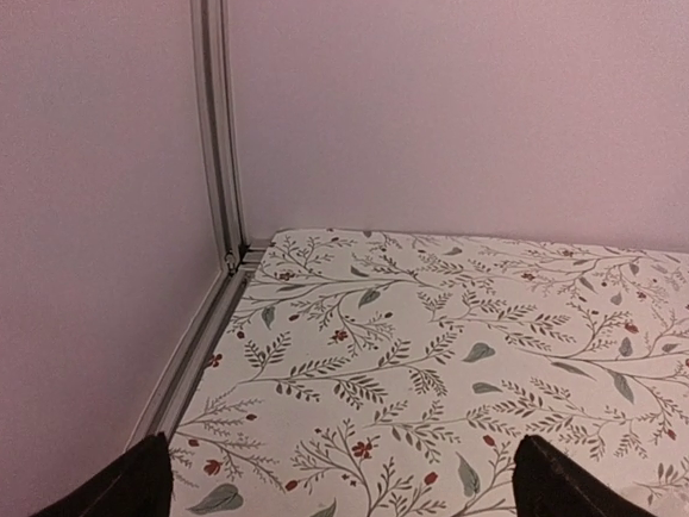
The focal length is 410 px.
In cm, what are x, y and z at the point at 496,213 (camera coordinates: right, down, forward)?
(18.9, -5.5, 47.9)

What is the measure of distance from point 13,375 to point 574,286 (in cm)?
49.0

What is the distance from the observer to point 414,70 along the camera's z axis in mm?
404

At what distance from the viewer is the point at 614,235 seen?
1.553ft

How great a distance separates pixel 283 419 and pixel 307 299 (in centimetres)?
14.0

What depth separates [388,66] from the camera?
403 millimetres

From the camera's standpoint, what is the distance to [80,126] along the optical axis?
22.0 centimetres

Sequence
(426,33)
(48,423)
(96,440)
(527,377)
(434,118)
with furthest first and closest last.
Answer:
(434,118) → (426,33) → (527,377) → (96,440) → (48,423)

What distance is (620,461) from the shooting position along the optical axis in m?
0.211

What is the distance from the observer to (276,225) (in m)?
0.512

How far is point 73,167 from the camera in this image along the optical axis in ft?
0.716

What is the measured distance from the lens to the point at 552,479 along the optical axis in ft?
0.244

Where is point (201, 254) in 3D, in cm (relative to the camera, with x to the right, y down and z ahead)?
(-16.1, -0.5, 43.9)

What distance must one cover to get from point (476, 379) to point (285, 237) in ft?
0.950

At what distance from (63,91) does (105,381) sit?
204 mm

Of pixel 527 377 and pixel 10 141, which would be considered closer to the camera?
pixel 10 141

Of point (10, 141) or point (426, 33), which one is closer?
point (10, 141)

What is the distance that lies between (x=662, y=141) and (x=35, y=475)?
0.699 metres

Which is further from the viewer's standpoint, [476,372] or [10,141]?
[476,372]

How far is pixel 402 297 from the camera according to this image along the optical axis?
385mm

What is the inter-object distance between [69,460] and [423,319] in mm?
304

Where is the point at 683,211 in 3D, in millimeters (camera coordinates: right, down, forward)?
(490, -67, 442)

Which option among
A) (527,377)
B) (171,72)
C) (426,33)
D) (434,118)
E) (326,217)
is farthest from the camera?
(326,217)
